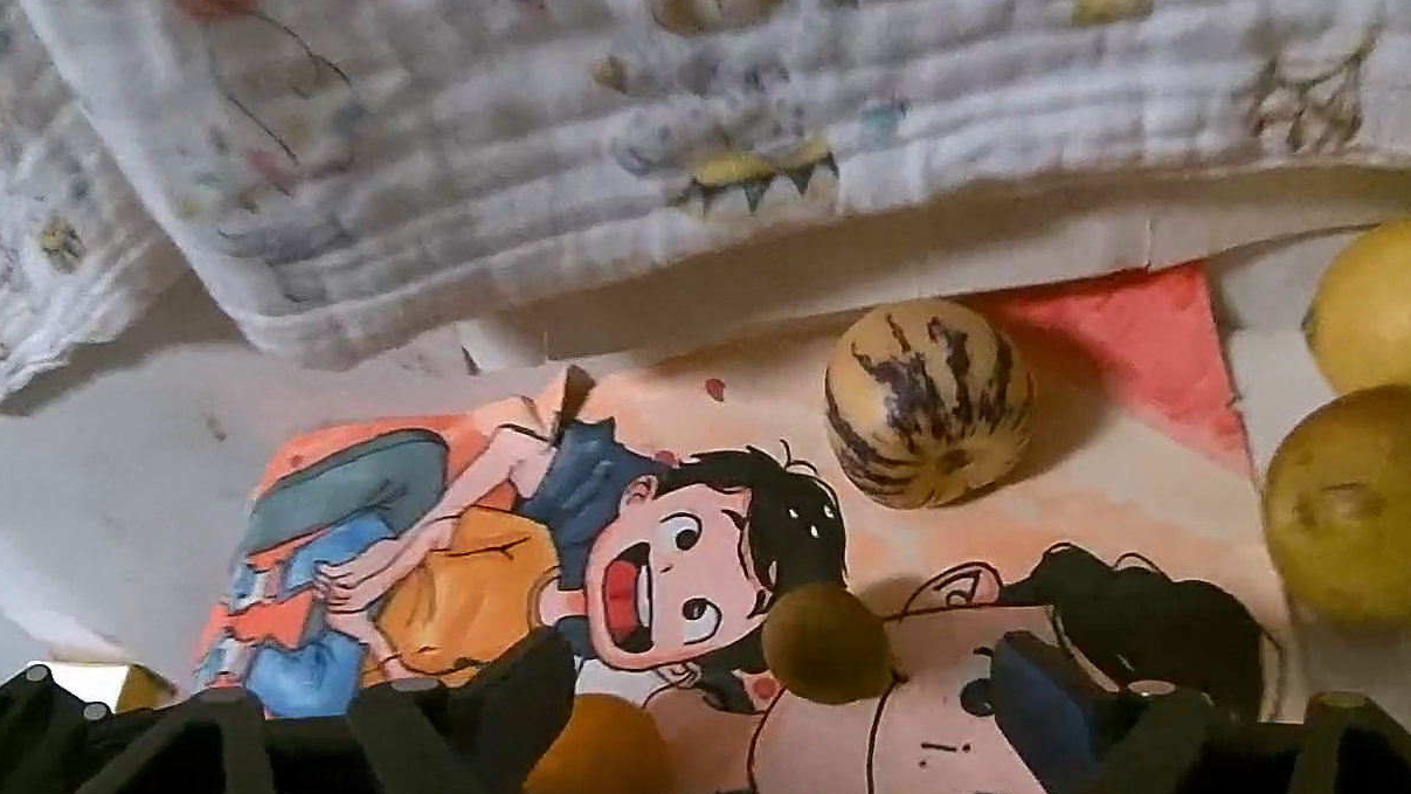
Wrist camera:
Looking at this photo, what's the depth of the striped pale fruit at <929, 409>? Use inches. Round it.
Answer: 8 in
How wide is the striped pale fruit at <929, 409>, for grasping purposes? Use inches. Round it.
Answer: 2 in
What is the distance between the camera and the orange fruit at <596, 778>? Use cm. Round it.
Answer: 18 cm
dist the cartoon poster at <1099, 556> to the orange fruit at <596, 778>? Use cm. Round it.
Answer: 13 cm
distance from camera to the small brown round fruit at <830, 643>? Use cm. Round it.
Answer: 19 cm
